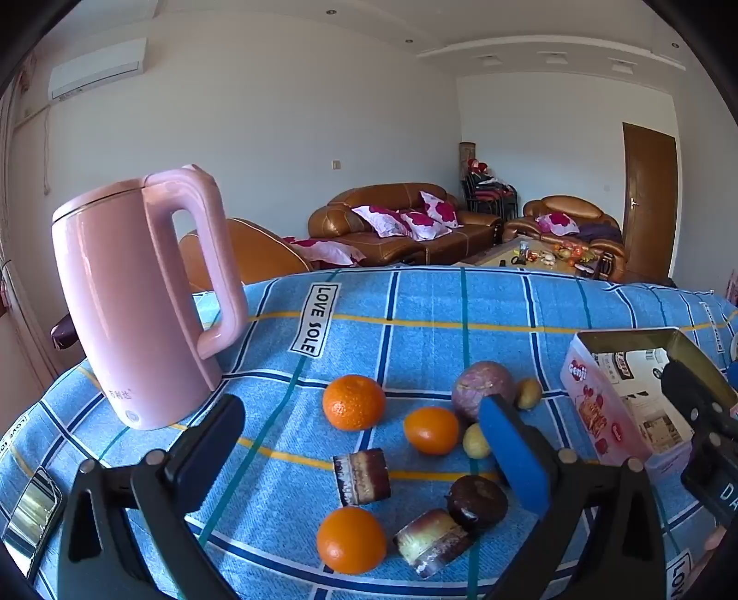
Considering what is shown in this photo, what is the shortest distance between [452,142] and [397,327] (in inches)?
171.20

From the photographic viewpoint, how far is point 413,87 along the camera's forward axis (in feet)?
8.86

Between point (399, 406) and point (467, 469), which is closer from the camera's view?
point (467, 469)

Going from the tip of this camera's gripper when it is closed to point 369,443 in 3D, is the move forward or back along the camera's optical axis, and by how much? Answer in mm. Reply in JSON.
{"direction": "forward", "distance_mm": 59}

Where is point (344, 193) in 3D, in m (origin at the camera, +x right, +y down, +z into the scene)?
(-0.155, -1.140, 2.467)

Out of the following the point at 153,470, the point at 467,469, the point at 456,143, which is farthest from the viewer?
the point at 456,143

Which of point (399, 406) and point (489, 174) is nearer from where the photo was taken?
point (399, 406)

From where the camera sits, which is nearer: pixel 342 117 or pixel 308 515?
pixel 308 515

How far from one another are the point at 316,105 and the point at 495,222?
2336mm

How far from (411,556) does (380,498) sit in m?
0.04

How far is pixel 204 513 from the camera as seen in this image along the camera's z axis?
12.7 cm

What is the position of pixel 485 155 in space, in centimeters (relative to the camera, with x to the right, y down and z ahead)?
(190.5, -243.7, 349.9)

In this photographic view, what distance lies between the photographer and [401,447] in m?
0.18

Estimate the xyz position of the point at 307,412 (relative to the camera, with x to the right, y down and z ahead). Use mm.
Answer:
(-43, 78, 216)

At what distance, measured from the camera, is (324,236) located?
228.4 cm

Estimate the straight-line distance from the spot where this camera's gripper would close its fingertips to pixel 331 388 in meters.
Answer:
0.07

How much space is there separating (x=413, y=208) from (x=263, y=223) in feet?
5.00

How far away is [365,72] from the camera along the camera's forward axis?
221.9cm

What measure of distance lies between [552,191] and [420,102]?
2179mm

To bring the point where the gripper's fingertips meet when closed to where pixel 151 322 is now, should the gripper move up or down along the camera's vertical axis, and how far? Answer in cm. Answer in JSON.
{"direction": "up", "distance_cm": 2.9}

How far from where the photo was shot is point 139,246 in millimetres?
164

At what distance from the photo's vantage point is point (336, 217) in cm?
224.1

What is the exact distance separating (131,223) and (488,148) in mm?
4602

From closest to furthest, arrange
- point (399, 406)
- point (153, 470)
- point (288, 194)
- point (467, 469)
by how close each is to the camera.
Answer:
point (153, 470) → point (467, 469) → point (399, 406) → point (288, 194)

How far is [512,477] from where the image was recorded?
69 mm

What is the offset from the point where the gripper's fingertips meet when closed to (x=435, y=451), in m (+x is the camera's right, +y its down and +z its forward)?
(0.050, 0.055, 0.036)

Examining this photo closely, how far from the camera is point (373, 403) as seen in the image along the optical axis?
7.57 inches
